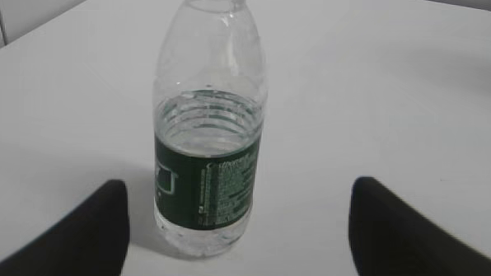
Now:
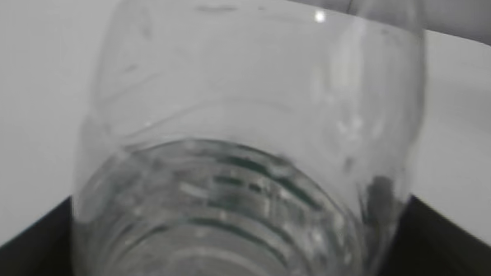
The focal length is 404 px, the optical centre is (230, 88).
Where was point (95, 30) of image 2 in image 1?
[158, 24]
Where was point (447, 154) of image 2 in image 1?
[408, 103]
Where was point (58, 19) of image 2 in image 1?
[132, 18]
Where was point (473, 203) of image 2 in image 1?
[412, 134]
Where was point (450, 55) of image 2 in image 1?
[450, 24]
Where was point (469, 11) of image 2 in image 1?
out of view
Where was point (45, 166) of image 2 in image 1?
[135, 112]
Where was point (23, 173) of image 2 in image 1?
[123, 116]
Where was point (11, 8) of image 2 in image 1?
[100, 12]
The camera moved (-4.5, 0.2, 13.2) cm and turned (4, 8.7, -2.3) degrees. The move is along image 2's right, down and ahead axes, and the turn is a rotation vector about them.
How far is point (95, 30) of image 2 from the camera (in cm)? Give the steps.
In image 1: (158, 24)
Lens distortion: small
Corrected for the turn = (158, 24) rotated by (-4, -8.7, 2.3) degrees = (96, 47)
Disparity in y = 47 - 30 = 17 px
Pixels from centre = 47 - 88 = -41 px
Depth = (focal length · move down - pixels from centre · move ahead) / disparity = (404 · 0.2 - (-41) · 13.2) / 17 = (80.8 - (-541.2)) / 17 = 622 / 17 = 36.6 cm
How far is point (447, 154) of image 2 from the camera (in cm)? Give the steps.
In image 1: (408, 103)
Lens distortion: small
Corrected for the turn = (408, 103) rotated by (-4, -8.7, 2.3) degrees = (338, 135)
Disparity in x = 338 - 447 = -109 px
Pixels from centre = 338 - 230 = 108 px
Depth = (focal length · move right - pixels from centre · move ahead) / disparity = (404 · (-4.5) - 108 · 13.2) / (-109) = (-1818 - 1425.6) / (-109) = -3243.6 / (-109) = 29.8 cm
